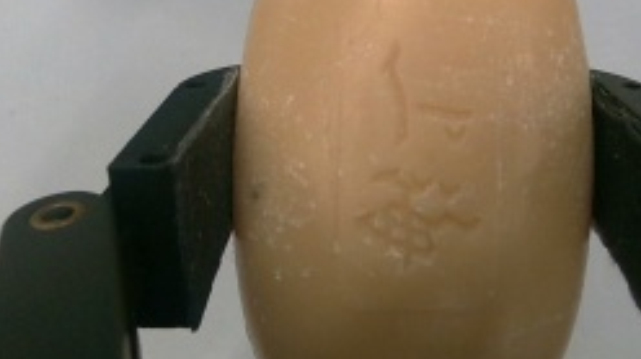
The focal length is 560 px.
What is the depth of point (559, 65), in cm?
8.2
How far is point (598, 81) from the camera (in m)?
0.098
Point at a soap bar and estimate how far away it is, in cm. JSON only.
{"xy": [414, 127], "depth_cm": 7.5}
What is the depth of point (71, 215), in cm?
7.2
